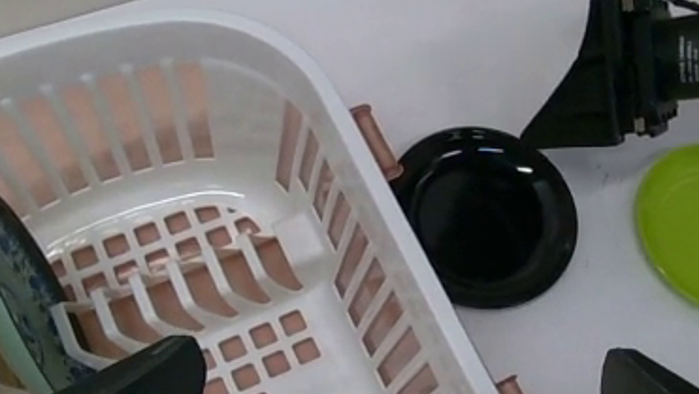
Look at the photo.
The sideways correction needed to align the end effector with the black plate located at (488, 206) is 5.1 cm to the right.
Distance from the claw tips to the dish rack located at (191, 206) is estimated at 41.9 cm.
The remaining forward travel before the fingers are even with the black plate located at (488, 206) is 32.7 cm.
